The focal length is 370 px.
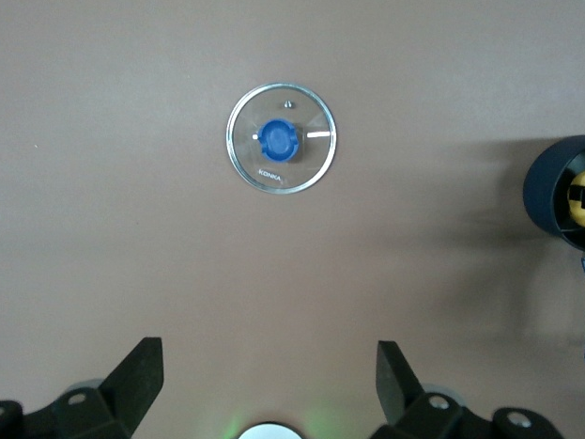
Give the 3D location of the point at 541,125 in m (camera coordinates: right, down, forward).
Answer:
(0.381, -0.144, 0.554)

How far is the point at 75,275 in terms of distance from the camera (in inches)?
25.65

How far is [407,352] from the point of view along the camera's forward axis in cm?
65.2

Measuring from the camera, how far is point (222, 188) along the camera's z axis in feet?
1.976

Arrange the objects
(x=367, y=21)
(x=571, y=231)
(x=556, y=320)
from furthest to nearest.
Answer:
1. (x=556, y=320)
2. (x=571, y=231)
3. (x=367, y=21)

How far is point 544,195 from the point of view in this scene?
515mm

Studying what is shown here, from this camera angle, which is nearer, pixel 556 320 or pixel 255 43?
pixel 255 43

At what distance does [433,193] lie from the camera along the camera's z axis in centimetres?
58.6

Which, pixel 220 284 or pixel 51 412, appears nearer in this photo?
pixel 51 412

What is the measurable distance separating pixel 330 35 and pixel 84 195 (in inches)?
18.92

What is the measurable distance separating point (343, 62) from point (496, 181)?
1.004 ft

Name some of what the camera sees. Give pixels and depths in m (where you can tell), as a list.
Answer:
- potato [581, 195]
- pot [553, 188]: 0.496 m
- lid [282, 138]: 0.526 m

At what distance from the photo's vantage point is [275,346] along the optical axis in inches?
26.09

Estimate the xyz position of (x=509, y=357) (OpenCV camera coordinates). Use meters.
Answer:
(0.390, 0.248, 0.644)

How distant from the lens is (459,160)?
57.3cm

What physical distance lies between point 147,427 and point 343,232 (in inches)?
21.84

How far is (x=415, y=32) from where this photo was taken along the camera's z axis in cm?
53.6

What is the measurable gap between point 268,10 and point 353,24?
0.421ft
